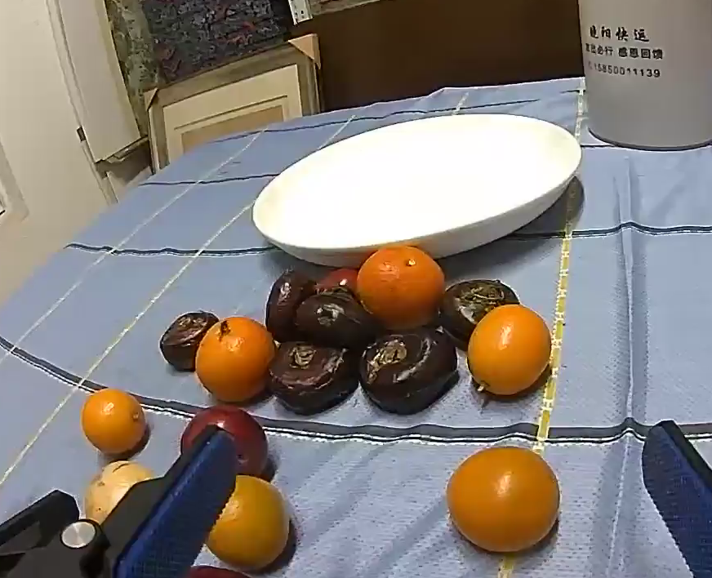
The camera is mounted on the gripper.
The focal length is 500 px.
Q1. Range to pixel (x=180, y=389)? Give it in meters.
A1. Roughly 0.29 m

Q2. Range to pixel (x=104, y=87)? Give it in meters.
A2. Roughly 1.40 m

Q3. Range to pixel (x=402, y=396)? Give it in meters.
A3. Roughly 0.22 m

Q4. Range to pixel (x=612, y=386)? Give it in meters.
A4. Roughly 0.20 m

Q5. Range to pixel (x=93, y=30)? Give it in meters.
A5. Roughly 1.31 m

Q6. Range to pixel (x=68, y=24)? Give it in meters.
A6. Roughly 1.22 m

